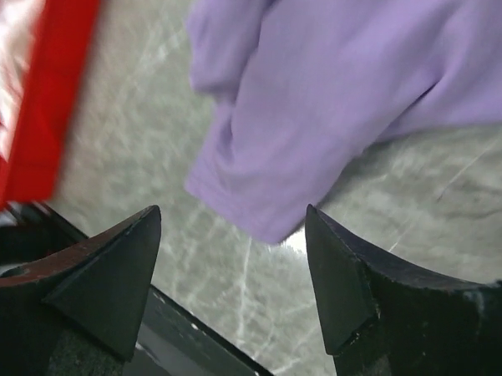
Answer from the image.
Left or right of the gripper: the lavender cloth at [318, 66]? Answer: Right.
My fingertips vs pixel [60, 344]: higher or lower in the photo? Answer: Higher.
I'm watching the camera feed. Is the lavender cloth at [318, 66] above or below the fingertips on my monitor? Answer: Above.
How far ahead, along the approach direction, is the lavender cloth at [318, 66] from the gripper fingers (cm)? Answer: 9.8cm.
